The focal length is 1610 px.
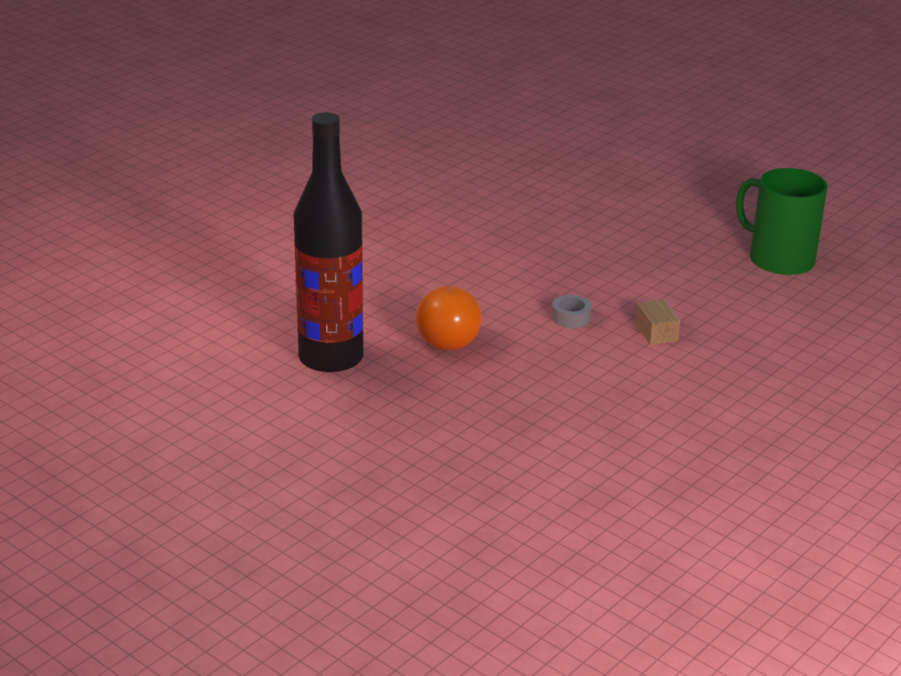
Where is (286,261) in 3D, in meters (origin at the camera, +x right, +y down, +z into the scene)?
(-0.211, -0.098, 2.073)

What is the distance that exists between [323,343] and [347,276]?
0.293 ft

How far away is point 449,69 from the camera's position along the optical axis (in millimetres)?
2620

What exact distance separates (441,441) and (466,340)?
0.567 ft

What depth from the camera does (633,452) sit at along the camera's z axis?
5.691ft

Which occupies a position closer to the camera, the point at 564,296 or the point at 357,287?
the point at 357,287

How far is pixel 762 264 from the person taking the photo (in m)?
2.079

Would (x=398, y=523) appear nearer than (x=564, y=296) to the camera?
Yes

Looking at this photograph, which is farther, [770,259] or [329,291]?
[770,259]

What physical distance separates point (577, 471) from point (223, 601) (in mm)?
409

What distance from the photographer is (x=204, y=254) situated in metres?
2.084

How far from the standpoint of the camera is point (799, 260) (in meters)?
2.061

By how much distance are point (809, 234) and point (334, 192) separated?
2.140 ft

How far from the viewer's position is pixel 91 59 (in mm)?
2627

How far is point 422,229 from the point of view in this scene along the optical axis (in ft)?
7.071

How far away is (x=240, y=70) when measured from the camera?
2.600 metres

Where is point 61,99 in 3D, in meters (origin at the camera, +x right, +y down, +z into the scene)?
(-0.601, -0.368, 2.489)
